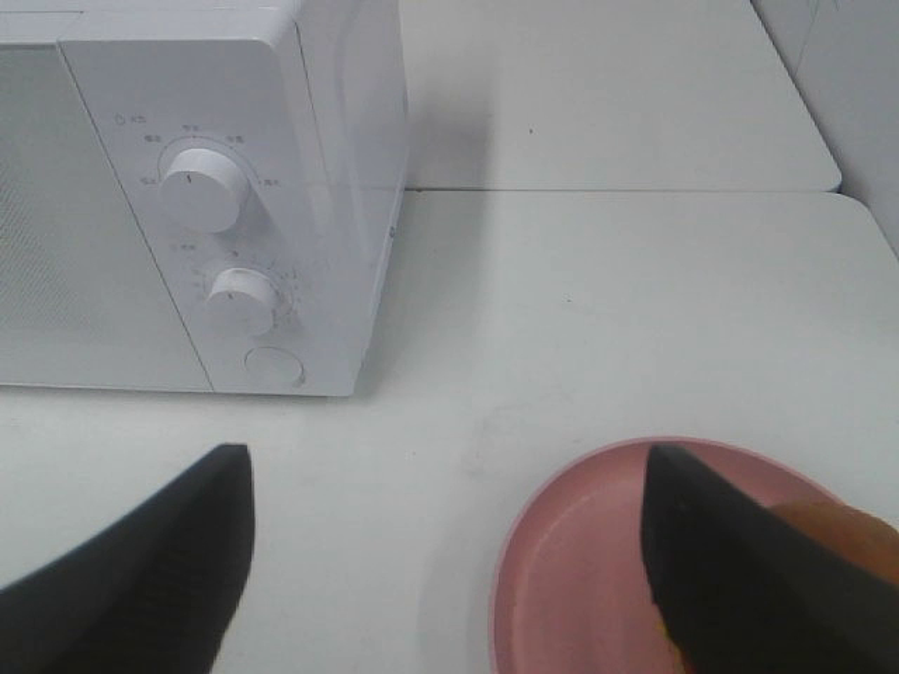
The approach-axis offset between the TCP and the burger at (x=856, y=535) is 12.7 centimeters.
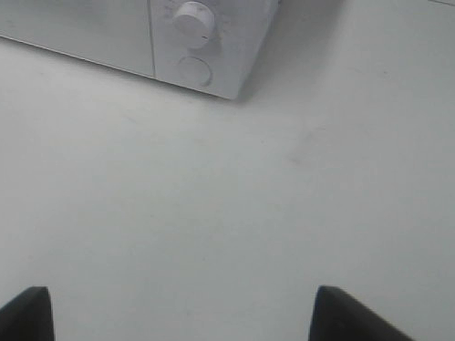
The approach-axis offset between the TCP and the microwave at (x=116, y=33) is 39.0 centimeters.
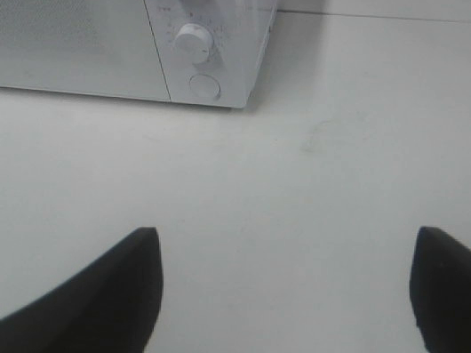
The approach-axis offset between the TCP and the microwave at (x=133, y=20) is 37.8 centimeters.
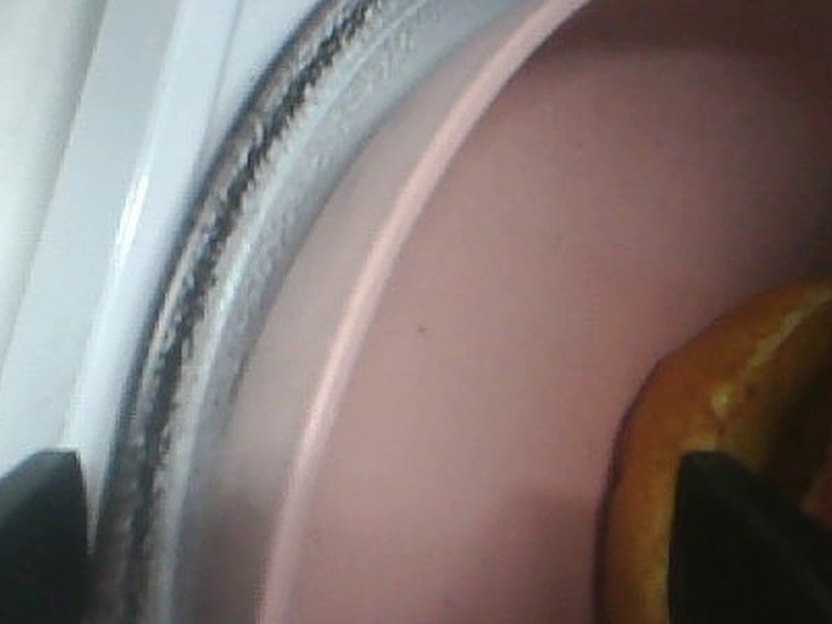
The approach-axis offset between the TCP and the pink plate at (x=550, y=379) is 5.9 centimeters.
